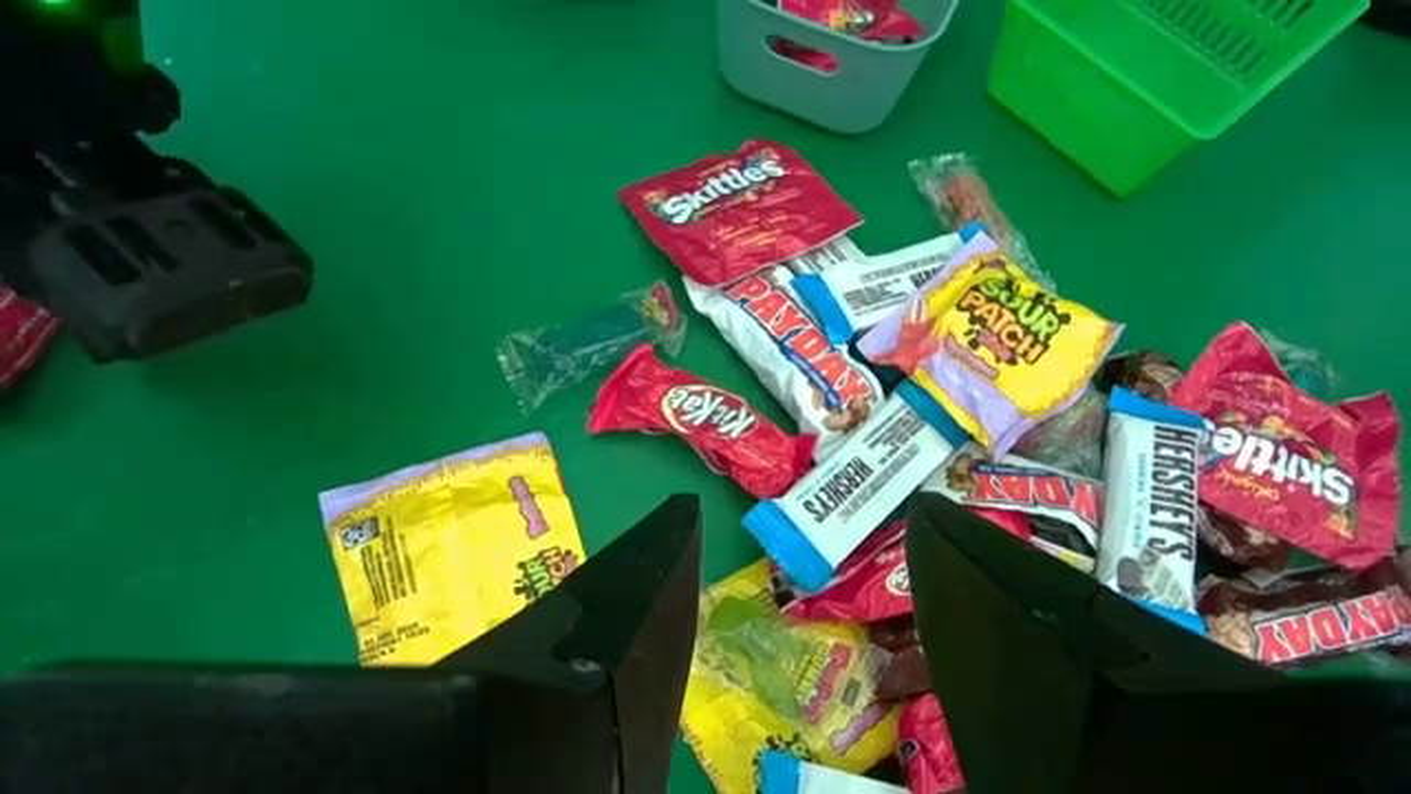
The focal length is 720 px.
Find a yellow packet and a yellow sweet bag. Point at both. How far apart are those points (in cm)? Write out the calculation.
Yellow packet: at (453, 532), depth: about 24.3 cm
Yellow sweet bag: at (997, 345), depth: about 27.0 cm
Difference in the image plane: about 20.7 cm
Depth difference = 27.0 - 24.3 = 2.7 cm
Straight-line distance = sqrt(difference in the image plane^2 + depth difference^2) = sqrt(20.7^2 + 2.7^2) = 20.9 cm
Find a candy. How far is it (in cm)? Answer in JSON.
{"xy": [737, 210], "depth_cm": 30.6}
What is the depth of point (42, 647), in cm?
22.4
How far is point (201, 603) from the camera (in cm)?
23.3
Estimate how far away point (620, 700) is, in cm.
6.3
